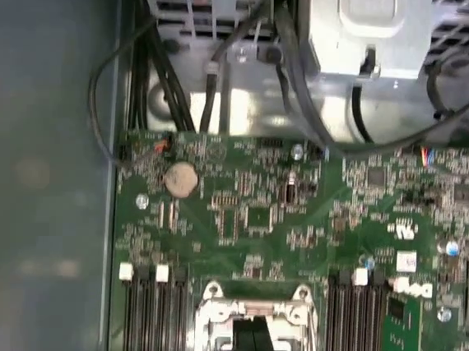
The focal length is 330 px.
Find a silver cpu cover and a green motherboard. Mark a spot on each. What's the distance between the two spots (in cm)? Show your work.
Silver cpu cover: at (350, 28), depth ≈ 12.4 cm
Green motherboard: at (364, 257), depth ≈ 20.6 cm
Offset across the image ≈ 10.9 cm
Depth offset = 20.6 − 12.4 = 8.2 cm
Straight-line distance = √(offset across the image² + depth offset²) = √(10.9² + 8.2²) = 13.6 cm
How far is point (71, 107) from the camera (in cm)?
14.3
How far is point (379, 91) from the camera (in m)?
0.221
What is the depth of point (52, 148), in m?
0.128
